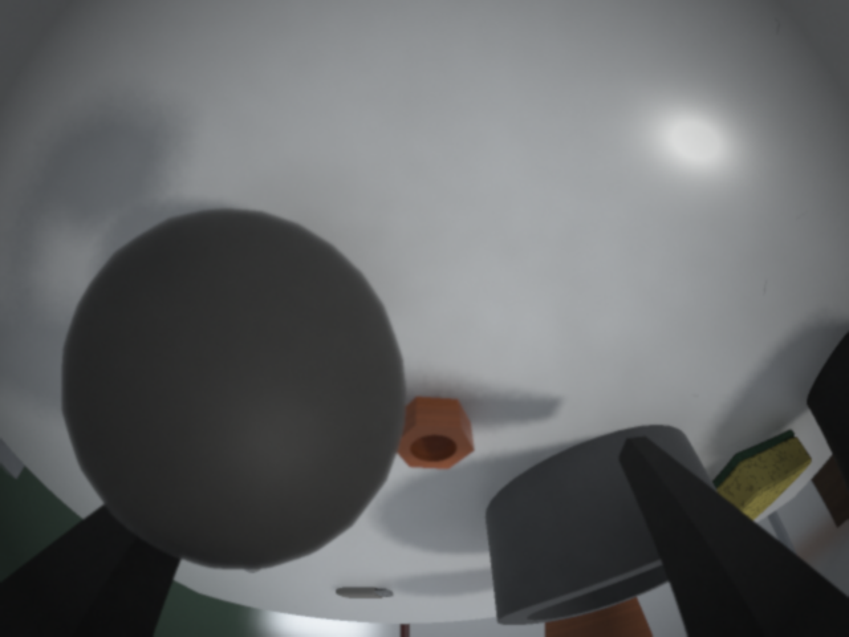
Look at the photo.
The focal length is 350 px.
How far must the end effector move forward until its tips are level with the nut?
-> 0.8 cm
The ball is to the right of the end effector, true?
[1] No [2] Yes
-> 1
Check whether the roll of tape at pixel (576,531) lies right of the TCP.
[1] No [2] Yes
-> 2
Calculate the gripper-frame translation, excluding approach, that aligns the gripper with the plug.
[1] right by 4.6 cm, up by 20.9 cm [2] left by 4.6 cm, down by 20.9 cm [3] left by 4.6 cm, up by 20.9 cm [4] right by 4.6 cm, down by 20.9 cm
-> 2
Relative to the hand, does the spot at pixel (785,175) fall on the left or right?
[1] right [2] left
-> 1
How far would my fingertips travel in a straight line to get to the sponge?
[1] 13.3 cm [2] 6.4 cm [3] 9.2 cm [4] 19.2 cm
-> 4
